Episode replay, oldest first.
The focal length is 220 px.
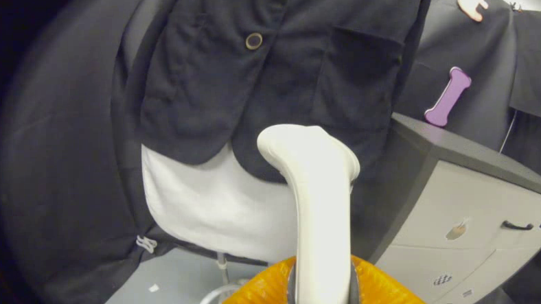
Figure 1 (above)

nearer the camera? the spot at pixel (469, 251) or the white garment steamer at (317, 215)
the white garment steamer at (317, 215)
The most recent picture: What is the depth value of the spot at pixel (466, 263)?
23.9 centimetres
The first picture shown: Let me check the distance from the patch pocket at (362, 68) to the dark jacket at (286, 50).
10.0 centimetres
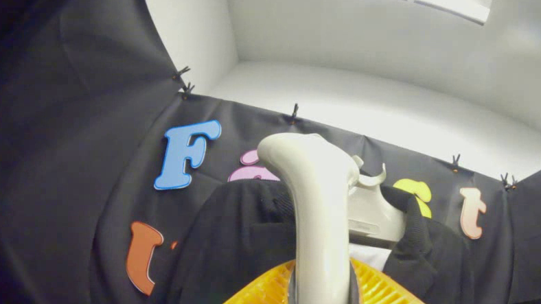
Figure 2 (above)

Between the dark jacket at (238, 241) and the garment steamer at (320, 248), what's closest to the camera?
the garment steamer
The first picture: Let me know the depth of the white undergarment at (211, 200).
32.0 centimetres
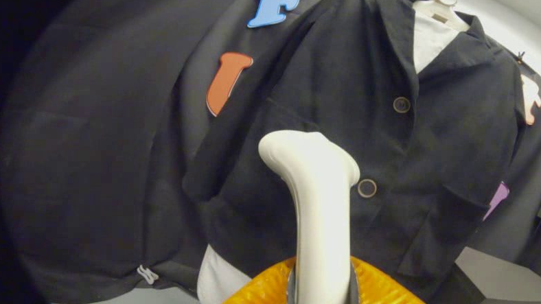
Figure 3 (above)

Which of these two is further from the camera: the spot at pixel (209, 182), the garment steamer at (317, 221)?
the spot at pixel (209, 182)
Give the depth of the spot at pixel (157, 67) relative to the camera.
66.8 centimetres
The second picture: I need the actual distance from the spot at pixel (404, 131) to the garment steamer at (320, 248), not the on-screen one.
148.5 centimetres
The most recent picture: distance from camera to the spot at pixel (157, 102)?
71.6 centimetres
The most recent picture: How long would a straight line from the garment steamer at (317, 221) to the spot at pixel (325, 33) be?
29.2 centimetres
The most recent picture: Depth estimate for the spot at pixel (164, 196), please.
88.9 centimetres
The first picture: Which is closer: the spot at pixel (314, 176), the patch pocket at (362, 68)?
the spot at pixel (314, 176)
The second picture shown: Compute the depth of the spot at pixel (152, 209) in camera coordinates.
68.4 centimetres
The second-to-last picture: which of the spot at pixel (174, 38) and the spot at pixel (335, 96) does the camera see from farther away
the spot at pixel (335, 96)
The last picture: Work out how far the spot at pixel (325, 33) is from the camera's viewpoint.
27.0 centimetres
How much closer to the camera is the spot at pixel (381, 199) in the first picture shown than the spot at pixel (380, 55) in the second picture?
129.6 centimetres
